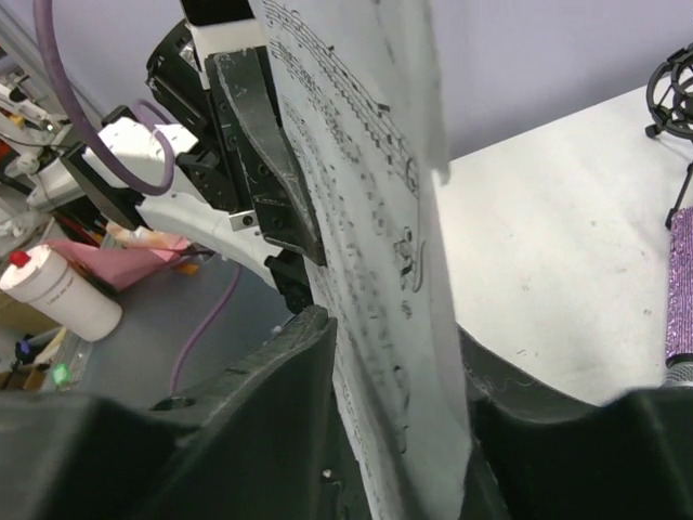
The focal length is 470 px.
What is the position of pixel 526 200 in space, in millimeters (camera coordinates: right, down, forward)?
(243, -80, 616)

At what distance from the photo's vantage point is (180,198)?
546mm

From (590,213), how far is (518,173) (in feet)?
0.439

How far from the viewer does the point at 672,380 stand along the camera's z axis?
1.181 feet

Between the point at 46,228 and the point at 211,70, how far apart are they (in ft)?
8.143

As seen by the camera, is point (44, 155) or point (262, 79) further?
point (44, 155)

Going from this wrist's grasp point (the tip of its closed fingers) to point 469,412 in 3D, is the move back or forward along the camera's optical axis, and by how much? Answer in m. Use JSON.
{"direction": "back", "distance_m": 0.071}

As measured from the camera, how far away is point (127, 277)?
32.98 inches

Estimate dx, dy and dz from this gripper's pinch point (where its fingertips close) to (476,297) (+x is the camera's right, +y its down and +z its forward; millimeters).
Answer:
(147, 26, 402)

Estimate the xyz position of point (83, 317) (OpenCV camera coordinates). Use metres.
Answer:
(-0.420, 0.093, 0.786)

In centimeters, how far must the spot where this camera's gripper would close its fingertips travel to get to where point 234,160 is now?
16.5

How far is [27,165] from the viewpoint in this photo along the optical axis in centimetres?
127.3

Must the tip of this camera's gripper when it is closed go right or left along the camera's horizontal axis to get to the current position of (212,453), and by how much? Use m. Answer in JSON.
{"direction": "left", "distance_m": 0.023}

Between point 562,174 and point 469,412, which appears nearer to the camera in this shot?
point 469,412

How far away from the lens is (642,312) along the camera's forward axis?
1.474ft

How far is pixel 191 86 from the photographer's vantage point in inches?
12.66

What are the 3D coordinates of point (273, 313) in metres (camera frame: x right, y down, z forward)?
(-0.103, 0.076, 0.683)

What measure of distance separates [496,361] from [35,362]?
8.123 feet

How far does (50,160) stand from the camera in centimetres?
130.8

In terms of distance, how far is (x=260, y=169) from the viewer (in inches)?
9.79

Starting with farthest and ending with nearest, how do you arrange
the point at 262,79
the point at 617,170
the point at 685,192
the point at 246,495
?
the point at 617,170, the point at 685,192, the point at 262,79, the point at 246,495

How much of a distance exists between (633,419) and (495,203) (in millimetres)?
641

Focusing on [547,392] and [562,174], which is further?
[562,174]

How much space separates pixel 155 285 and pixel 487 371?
2.829 feet

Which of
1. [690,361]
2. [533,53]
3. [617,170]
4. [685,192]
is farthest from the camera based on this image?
[533,53]

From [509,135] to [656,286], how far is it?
0.376 meters

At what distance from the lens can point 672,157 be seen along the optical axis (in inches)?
21.89
